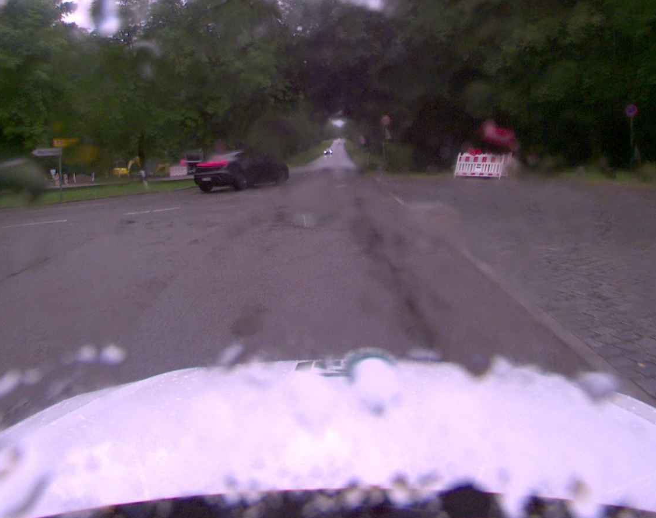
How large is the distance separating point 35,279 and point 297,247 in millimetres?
3602

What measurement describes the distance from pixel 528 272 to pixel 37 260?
299 inches

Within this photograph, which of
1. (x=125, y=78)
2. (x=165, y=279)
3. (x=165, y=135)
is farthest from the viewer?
(x=165, y=135)

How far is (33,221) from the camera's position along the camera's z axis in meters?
15.3

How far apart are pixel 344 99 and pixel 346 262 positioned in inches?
1155

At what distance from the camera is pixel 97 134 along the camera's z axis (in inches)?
1438

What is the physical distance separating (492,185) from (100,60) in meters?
25.2

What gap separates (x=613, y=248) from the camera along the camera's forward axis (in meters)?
7.77

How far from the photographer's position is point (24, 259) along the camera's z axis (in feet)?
31.8

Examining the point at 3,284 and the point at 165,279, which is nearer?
the point at 165,279

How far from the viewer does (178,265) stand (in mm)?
7860

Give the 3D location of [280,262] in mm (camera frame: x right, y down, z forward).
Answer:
(-631, 22, 7679)

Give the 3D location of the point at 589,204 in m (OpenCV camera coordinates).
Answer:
(6.21, -1.30, 13.34)

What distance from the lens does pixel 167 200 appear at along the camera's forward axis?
1911 centimetres

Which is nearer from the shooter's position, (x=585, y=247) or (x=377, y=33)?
(x=585, y=247)

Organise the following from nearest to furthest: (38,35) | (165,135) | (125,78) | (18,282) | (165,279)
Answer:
(165,279)
(18,282)
(38,35)
(125,78)
(165,135)

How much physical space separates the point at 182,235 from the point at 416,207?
5821mm

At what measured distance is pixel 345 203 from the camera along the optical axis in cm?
1524

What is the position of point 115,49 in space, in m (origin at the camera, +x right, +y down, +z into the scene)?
(-13.02, -12.61, 33.02)

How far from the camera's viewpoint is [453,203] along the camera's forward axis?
14.4m

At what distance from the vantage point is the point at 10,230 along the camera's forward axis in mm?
13880

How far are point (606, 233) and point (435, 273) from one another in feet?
14.4

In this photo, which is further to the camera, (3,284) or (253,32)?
(253,32)
